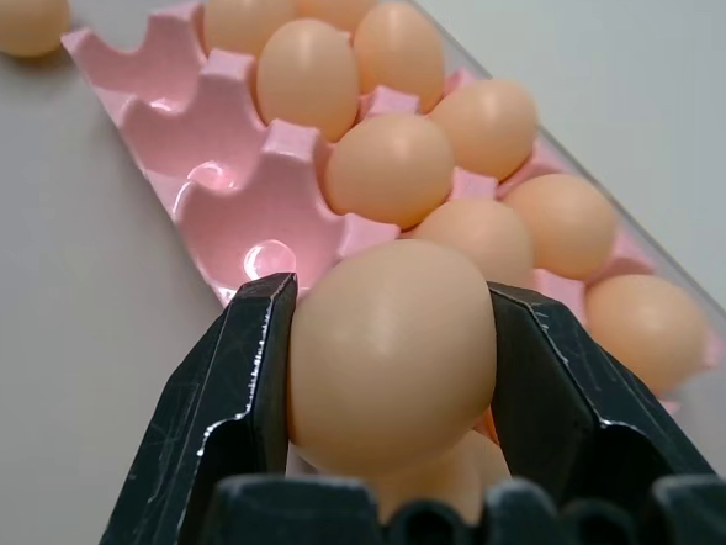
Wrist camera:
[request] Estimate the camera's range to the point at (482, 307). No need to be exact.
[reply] The range from the camera to the point at (482, 307) is 9 cm.
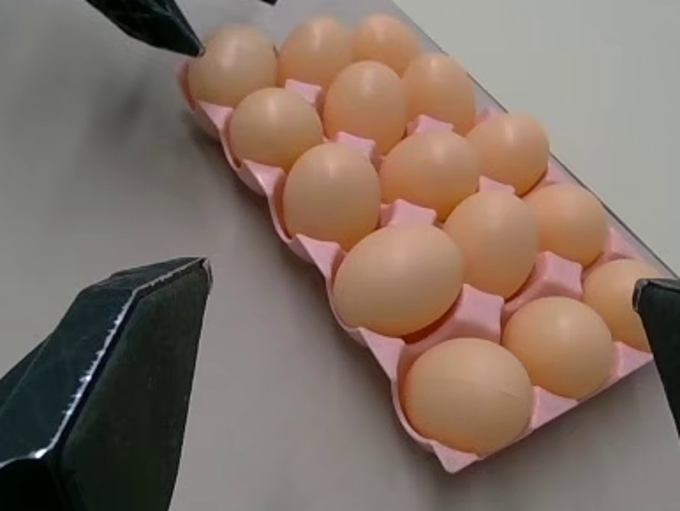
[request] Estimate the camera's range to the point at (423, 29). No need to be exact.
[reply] The range from the camera to the point at (423, 29) is 47 cm.
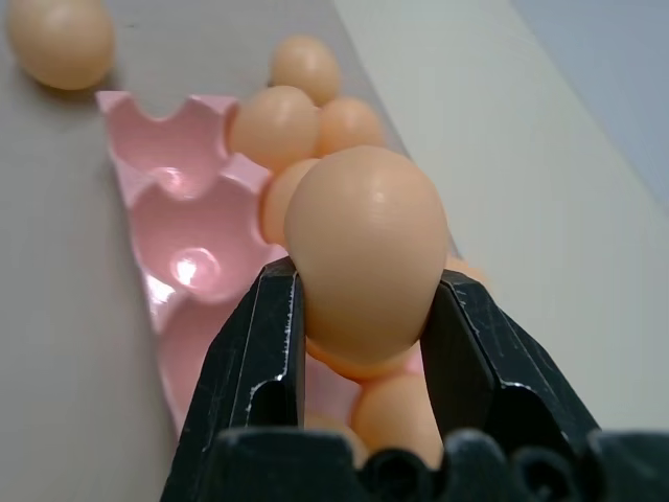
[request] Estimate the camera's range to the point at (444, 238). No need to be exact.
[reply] The range from the camera to the point at (444, 238) is 9 cm.
